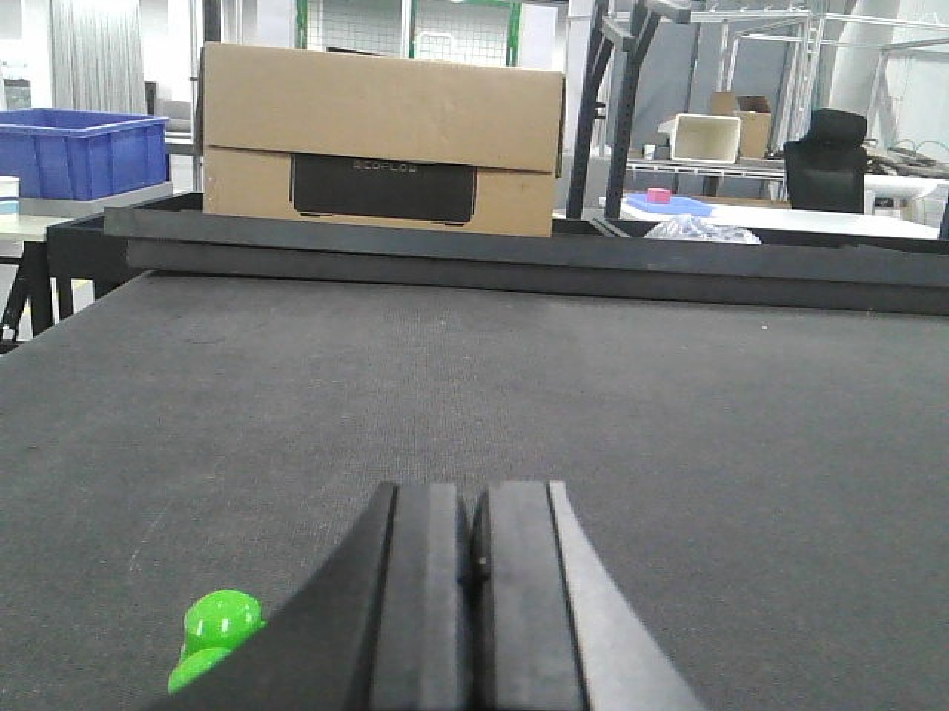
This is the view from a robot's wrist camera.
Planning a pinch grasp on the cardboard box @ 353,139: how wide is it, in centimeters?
roughly 21.1 cm
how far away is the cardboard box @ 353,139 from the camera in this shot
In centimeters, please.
roughly 93.6 cm
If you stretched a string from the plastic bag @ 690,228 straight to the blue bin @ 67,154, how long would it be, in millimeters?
roughly 1336 mm
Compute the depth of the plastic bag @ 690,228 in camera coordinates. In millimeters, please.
roughly 1720 mm
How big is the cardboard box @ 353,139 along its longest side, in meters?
roughly 0.448 m
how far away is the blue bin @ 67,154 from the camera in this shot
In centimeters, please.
roughly 143.4 cm
